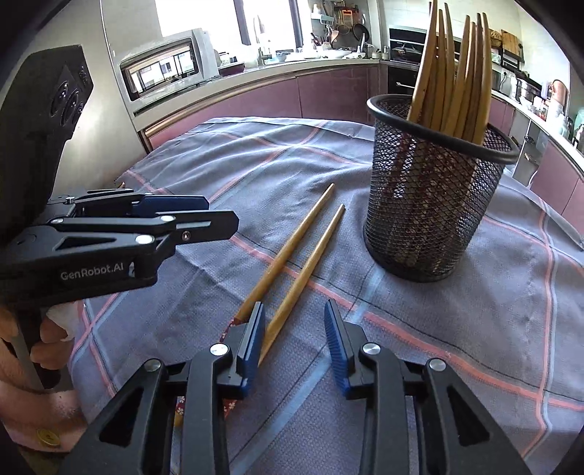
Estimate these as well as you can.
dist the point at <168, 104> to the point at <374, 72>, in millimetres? 1962 millimetres
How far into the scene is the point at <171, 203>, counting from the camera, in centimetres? 13.7 centimetres
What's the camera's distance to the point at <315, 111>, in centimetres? 102.9 centimetres
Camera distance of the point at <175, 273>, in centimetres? 16.1 centimetres
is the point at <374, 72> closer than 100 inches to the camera Yes
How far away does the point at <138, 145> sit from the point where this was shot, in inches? 14.9 inches
